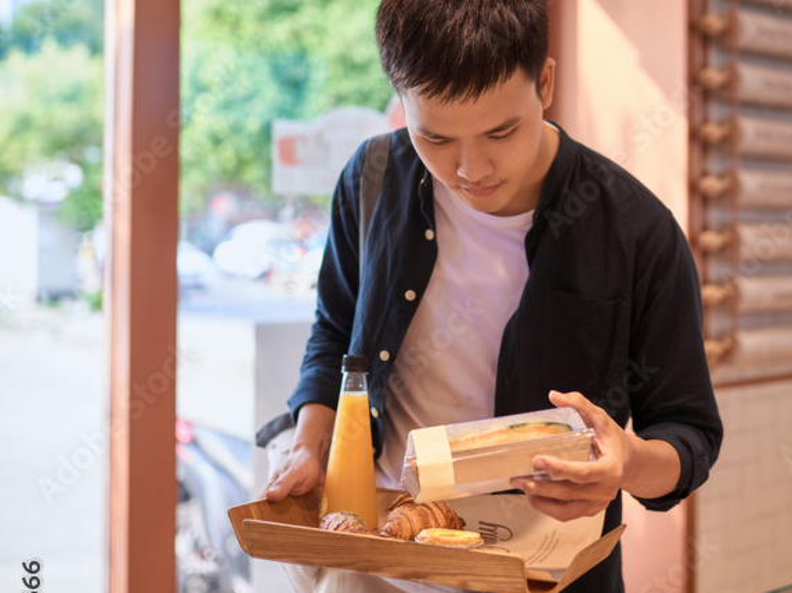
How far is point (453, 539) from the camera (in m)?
1.351
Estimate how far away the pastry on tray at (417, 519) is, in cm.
140.5
